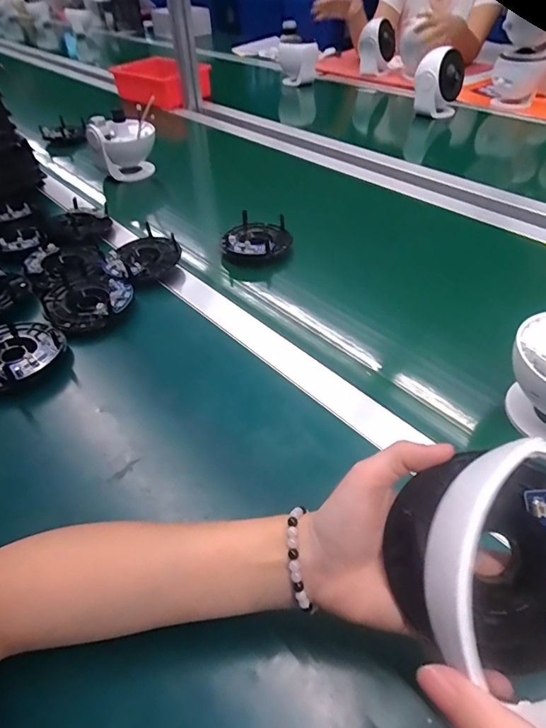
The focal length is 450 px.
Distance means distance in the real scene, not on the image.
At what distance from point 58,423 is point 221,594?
0.862 ft

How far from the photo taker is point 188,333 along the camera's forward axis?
492 mm

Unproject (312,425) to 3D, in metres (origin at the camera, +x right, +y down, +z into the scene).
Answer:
(0.036, 0.057, 0.411)

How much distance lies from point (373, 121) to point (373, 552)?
4.889ft

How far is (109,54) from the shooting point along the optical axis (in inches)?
76.96

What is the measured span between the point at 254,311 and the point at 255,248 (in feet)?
0.337

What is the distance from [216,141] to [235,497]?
3.718 feet

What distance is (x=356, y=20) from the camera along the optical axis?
1.251 m

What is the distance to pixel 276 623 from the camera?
0.300 metres

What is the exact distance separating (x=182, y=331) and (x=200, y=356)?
4.2 centimetres

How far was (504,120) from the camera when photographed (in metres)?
1.094

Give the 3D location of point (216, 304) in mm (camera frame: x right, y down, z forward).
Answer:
(-182, -191, 1449)

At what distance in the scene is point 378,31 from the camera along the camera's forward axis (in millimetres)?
1208

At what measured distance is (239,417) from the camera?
0.424m

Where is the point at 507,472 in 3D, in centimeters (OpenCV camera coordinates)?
(8.7, 4.0, 16.6)

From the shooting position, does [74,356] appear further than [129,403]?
Yes

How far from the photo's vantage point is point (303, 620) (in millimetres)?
301

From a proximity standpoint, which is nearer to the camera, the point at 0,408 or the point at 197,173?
the point at 0,408

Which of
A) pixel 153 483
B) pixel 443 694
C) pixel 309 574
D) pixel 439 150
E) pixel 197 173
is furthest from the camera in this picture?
pixel 197 173

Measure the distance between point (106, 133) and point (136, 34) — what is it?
1675 mm

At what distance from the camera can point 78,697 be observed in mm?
258

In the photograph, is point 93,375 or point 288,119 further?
point 288,119

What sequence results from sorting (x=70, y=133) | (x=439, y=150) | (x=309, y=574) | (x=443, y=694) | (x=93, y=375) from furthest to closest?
(x=439, y=150) → (x=70, y=133) → (x=93, y=375) → (x=309, y=574) → (x=443, y=694)
